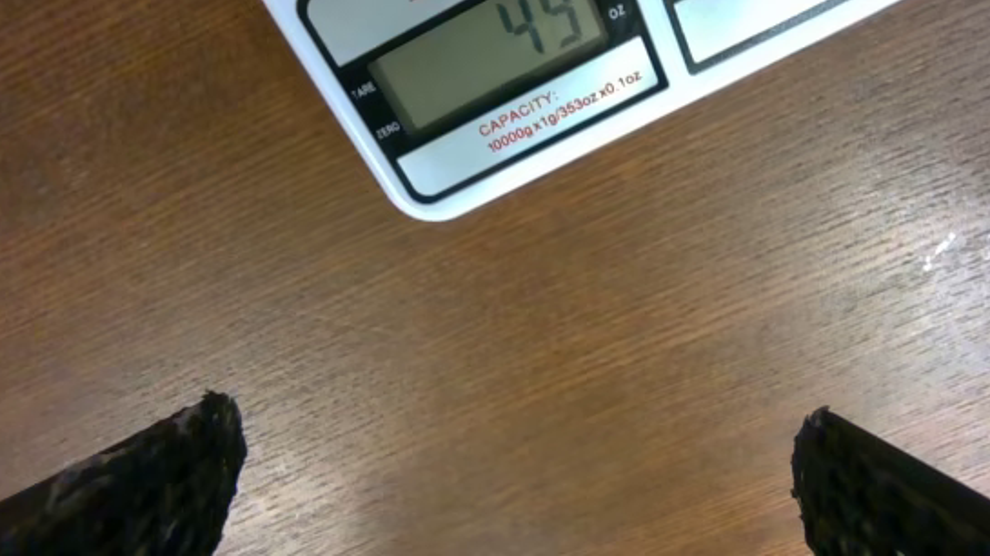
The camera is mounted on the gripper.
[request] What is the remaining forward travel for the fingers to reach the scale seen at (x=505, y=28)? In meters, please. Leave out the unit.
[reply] 0.069
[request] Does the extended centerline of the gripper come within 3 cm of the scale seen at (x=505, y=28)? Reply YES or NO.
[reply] NO
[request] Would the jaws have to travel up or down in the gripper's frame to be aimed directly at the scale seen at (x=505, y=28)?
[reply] up
